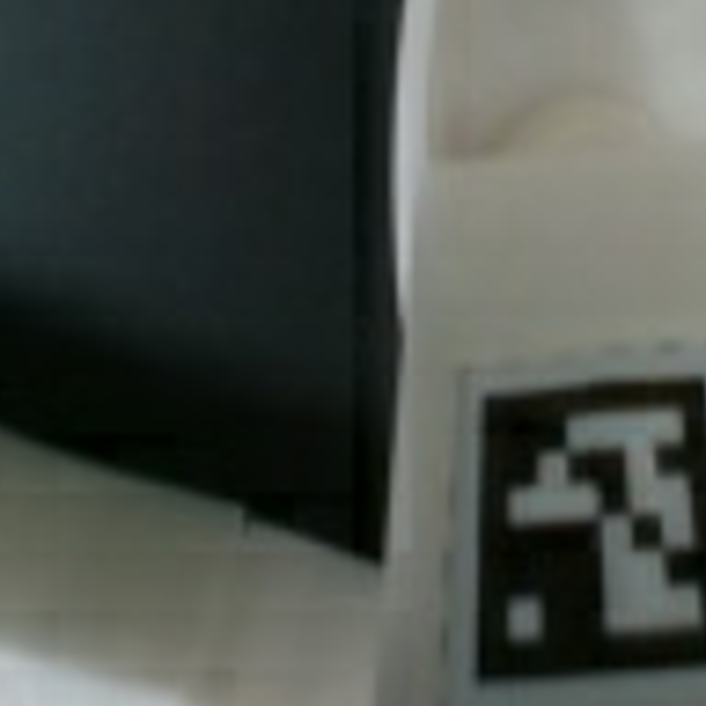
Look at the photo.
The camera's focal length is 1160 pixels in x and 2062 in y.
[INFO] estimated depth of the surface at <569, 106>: 14.0 centimetres
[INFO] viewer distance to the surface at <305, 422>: 16.3 centimetres
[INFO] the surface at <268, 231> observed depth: 15.9 centimetres
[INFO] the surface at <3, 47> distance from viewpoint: 16.0 centimetres
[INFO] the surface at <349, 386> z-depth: 16.1 centimetres
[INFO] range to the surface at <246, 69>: 15.5 centimetres
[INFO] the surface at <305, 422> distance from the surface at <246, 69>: 2.8 centimetres
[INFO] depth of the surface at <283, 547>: 16.3 centimetres
